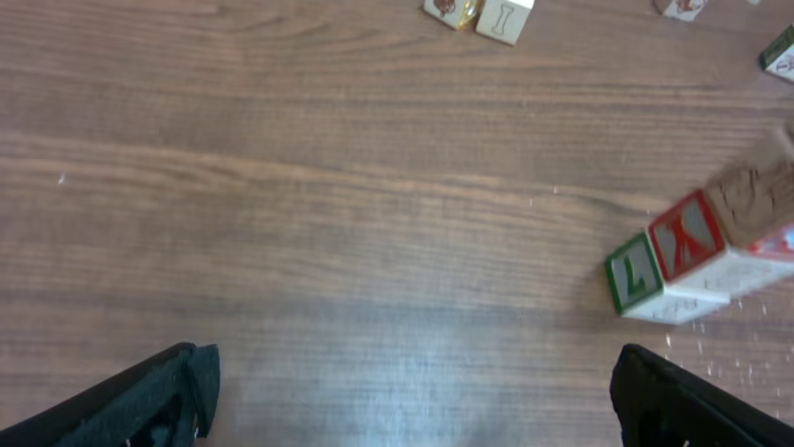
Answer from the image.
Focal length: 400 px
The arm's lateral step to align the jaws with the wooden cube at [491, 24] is 0.065m to the right.
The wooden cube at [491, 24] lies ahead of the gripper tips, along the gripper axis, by 0.242m.
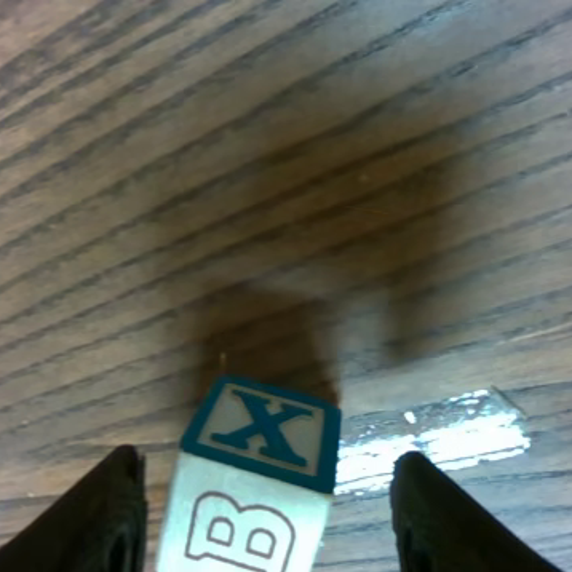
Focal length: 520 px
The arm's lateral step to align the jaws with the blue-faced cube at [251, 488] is 0.005m to the left.
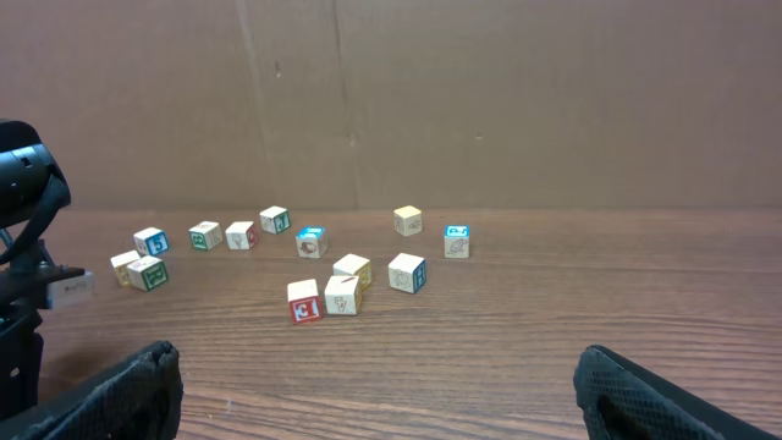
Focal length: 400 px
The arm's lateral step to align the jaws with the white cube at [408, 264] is 0.021m to the right.
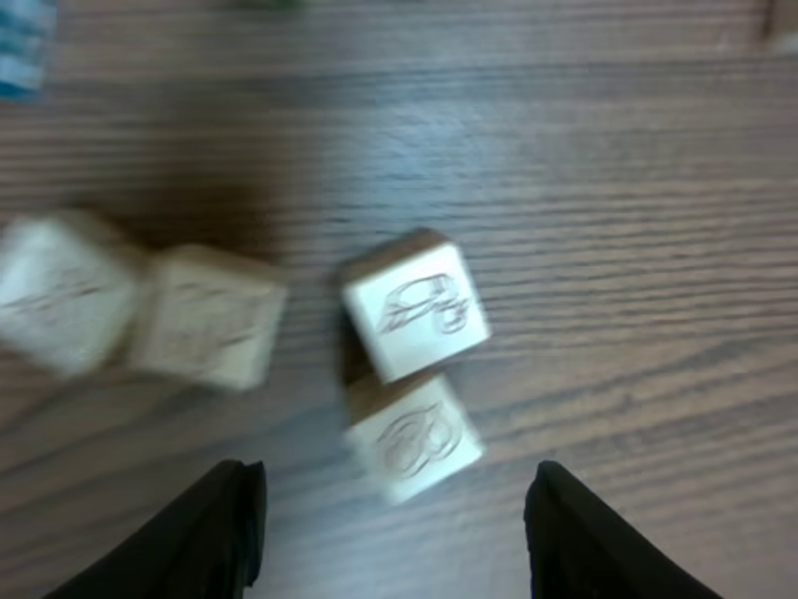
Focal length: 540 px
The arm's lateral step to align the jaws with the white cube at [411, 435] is 0.010m to the right.
